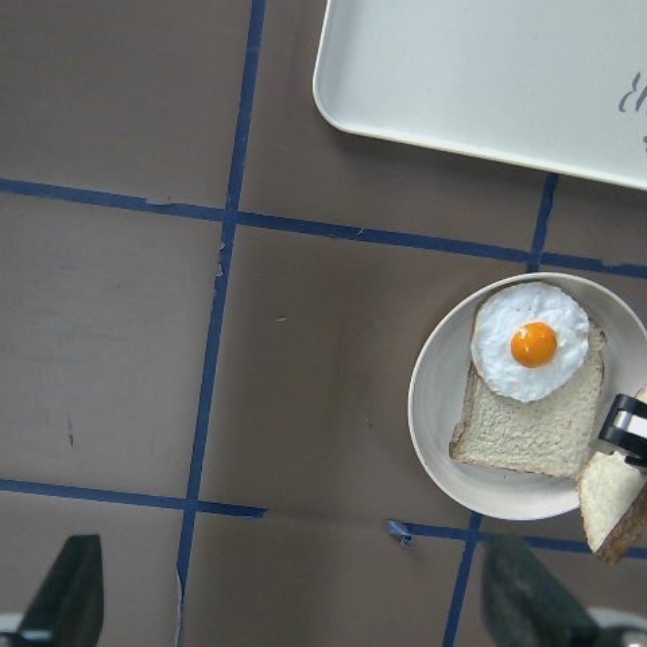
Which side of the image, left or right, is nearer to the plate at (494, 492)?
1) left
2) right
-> 2
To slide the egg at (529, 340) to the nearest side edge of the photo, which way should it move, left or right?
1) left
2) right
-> 2
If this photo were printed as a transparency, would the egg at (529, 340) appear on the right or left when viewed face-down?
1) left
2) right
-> 1
